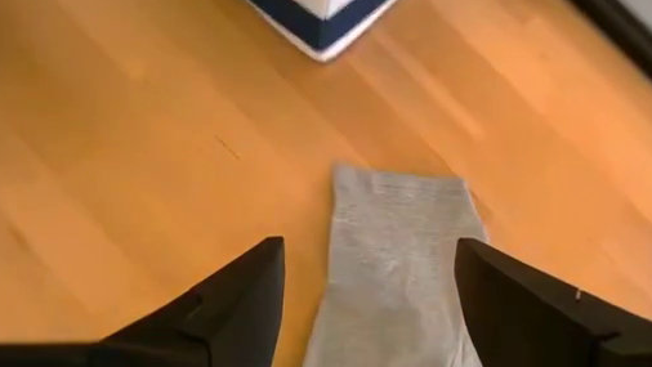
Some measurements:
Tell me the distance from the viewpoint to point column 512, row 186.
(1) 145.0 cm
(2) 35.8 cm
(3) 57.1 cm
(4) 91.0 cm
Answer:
2
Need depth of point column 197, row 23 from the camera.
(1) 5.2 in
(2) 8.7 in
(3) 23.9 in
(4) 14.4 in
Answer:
4
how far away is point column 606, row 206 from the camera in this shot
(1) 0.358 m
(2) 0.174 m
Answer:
1
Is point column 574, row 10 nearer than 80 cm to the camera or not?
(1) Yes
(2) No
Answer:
1
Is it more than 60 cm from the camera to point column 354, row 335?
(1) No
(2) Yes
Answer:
1
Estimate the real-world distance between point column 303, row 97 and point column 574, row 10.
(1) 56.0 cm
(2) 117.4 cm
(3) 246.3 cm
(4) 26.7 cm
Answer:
4
